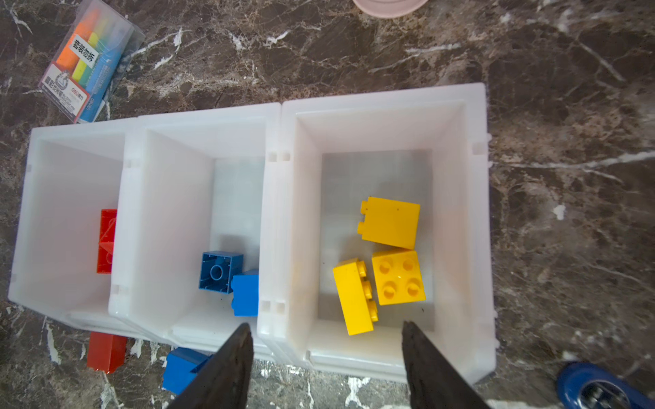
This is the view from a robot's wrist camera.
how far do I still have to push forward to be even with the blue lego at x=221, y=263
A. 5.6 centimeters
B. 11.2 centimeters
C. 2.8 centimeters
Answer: B. 11.2 centimeters
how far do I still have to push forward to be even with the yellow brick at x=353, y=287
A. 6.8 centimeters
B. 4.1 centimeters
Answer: A. 6.8 centimeters
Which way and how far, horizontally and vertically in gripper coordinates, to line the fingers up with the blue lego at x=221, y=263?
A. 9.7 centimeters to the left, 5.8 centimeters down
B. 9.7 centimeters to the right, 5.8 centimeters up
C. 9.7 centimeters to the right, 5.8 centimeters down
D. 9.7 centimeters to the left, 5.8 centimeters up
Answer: A. 9.7 centimeters to the left, 5.8 centimeters down
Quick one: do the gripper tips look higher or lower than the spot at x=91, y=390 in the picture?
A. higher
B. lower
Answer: A. higher
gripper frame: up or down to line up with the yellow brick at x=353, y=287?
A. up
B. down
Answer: B. down
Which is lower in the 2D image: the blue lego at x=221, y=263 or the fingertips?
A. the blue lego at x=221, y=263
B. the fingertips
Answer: B. the fingertips
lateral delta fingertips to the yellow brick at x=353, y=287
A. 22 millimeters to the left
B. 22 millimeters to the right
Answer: B. 22 millimeters to the right
